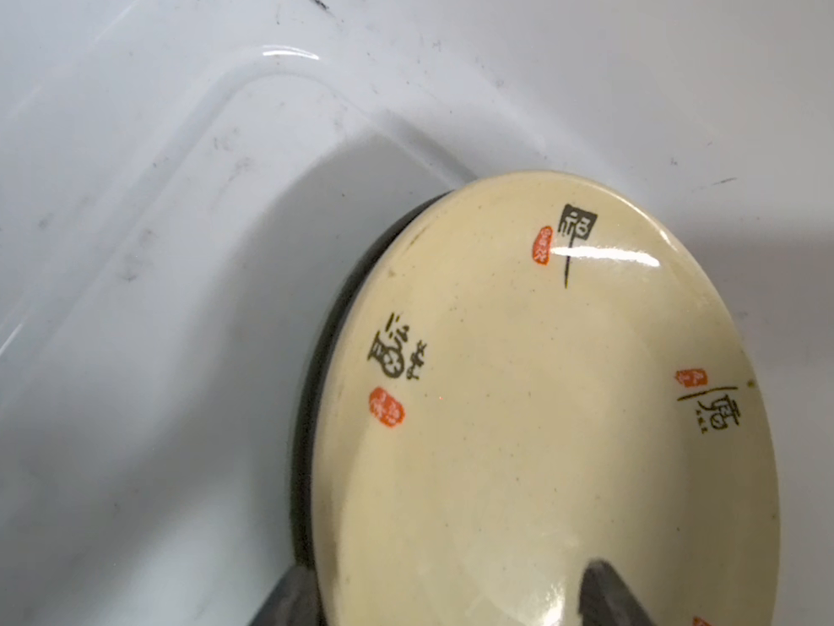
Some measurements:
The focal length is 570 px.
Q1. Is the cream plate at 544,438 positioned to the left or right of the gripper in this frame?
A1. Easy: right.

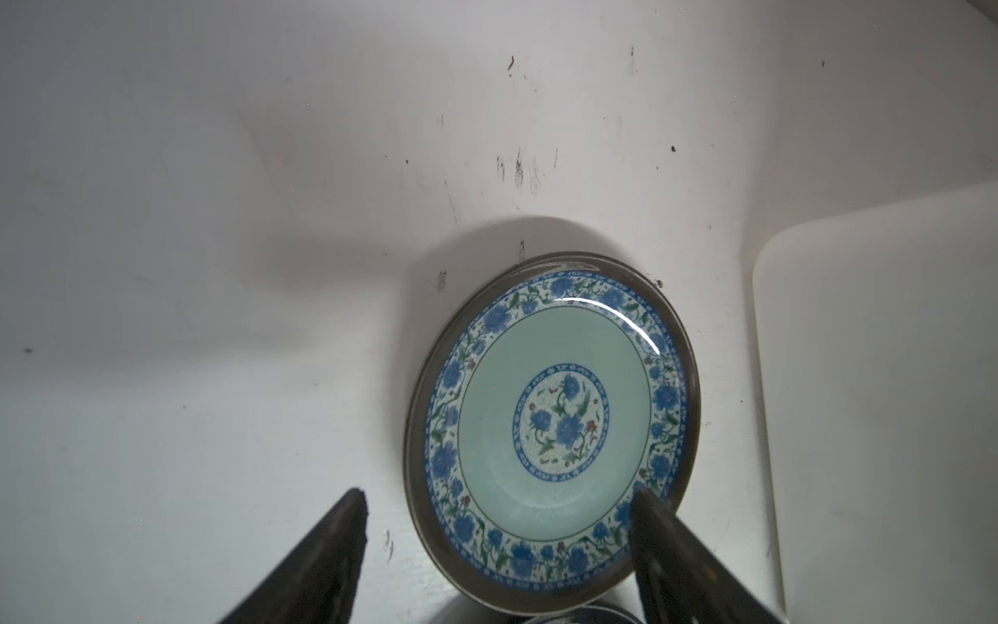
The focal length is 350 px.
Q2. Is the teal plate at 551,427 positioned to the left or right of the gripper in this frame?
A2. Easy: right.

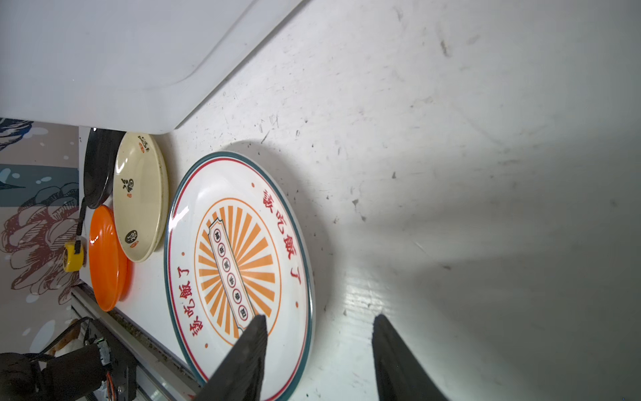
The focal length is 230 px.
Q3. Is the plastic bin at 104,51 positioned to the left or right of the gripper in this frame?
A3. Easy: left.

